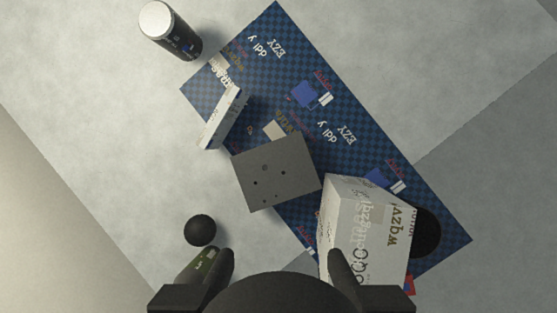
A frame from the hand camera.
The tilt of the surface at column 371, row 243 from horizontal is 0 degrees.
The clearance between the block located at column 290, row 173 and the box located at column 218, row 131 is 4.5 cm.
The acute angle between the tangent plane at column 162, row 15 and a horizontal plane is 0 degrees.
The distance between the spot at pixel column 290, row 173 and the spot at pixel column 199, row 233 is 21.7 cm.
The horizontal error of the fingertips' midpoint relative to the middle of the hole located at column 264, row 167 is 6.9 cm.
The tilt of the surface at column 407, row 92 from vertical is 90 degrees.
